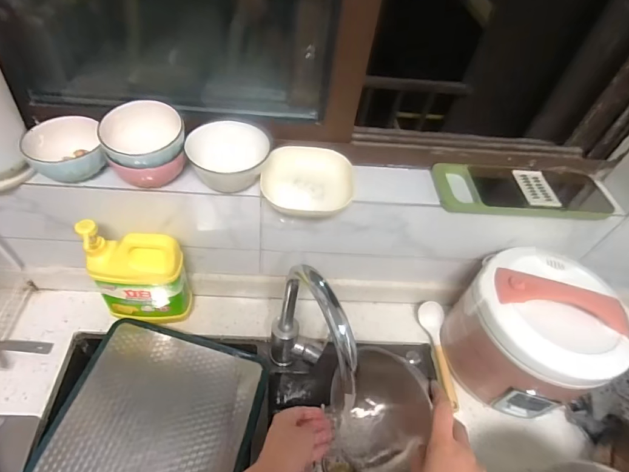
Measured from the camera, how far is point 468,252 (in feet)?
2.409

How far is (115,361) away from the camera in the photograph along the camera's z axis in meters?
0.637

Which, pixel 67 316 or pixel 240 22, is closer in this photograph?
pixel 67 316

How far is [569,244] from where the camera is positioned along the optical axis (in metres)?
0.709

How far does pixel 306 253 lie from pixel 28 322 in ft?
1.779

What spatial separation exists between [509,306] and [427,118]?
126.0cm

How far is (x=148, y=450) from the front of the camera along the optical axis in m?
0.571

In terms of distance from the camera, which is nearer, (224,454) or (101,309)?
(224,454)

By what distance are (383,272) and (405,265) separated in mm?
45

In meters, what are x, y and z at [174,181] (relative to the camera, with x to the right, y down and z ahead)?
(-0.212, -0.083, 0.578)

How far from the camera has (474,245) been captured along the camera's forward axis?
2.362 ft

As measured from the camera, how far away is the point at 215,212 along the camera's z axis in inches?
24.79

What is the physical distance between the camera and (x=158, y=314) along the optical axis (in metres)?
0.702

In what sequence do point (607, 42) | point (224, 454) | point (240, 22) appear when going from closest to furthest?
point (224, 454) → point (607, 42) → point (240, 22)

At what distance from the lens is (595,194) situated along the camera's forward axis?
0.735 metres

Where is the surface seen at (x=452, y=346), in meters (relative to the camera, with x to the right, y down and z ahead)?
(0.248, 0.200, 0.721)

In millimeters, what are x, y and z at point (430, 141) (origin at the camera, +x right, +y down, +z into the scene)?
(226, -186, 780)

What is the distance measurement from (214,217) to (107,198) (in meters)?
0.170

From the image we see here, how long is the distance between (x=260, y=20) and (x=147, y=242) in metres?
0.921

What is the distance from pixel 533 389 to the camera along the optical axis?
0.632 m

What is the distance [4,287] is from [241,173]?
0.574m

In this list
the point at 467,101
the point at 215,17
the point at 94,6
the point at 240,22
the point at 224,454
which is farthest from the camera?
the point at 215,17

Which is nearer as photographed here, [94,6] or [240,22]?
[240,22]
